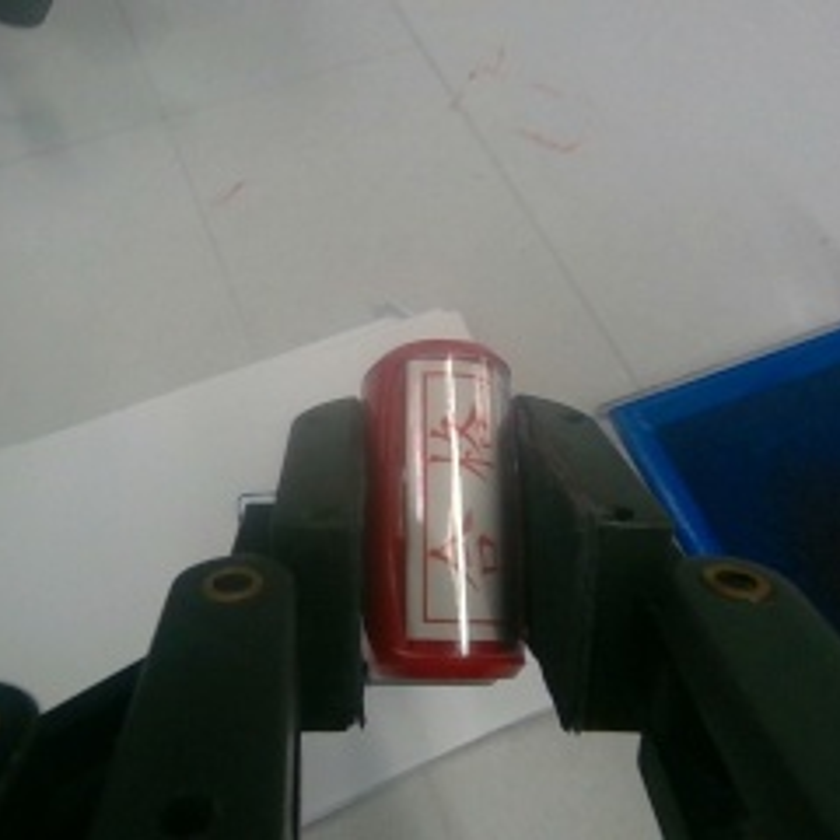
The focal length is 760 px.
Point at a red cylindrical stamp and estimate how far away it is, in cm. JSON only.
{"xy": [435, 393], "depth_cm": 9.5}
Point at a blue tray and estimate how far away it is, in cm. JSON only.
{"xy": [827, 467], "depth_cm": 17.6}
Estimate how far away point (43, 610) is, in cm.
17.5
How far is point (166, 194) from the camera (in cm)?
23.4
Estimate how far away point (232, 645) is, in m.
0.062
